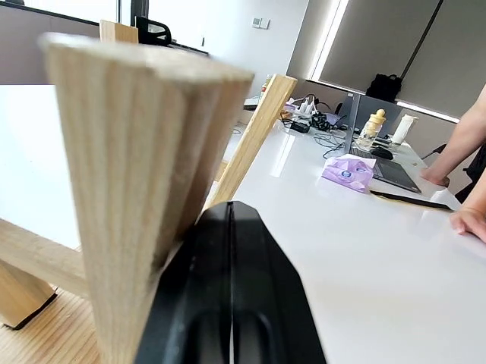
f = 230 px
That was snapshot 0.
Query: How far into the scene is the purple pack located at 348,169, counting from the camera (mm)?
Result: Estimated at 648 millimeters.
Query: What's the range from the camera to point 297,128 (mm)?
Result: Roughly 1153 millimeters from the viewpoint.
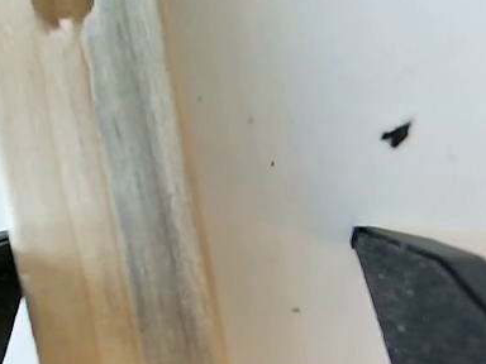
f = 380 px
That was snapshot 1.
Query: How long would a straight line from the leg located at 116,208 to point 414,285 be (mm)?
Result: They're about 59 millimeters apart.
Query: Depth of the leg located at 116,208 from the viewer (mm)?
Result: Close to 74 millimeters.
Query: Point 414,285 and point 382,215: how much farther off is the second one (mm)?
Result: Estimated 27 millimeters.
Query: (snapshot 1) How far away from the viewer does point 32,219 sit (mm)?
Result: The camera is 73 millimeters from point 32,219.
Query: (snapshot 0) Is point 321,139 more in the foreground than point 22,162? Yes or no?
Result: no
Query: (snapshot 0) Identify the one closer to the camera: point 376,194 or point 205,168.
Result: Point 205,168 is closer to the camera.
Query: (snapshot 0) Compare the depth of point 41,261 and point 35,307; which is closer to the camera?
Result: Point 41,261 is closer to the camera.
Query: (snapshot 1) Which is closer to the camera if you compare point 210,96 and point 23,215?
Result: Point 23,215.
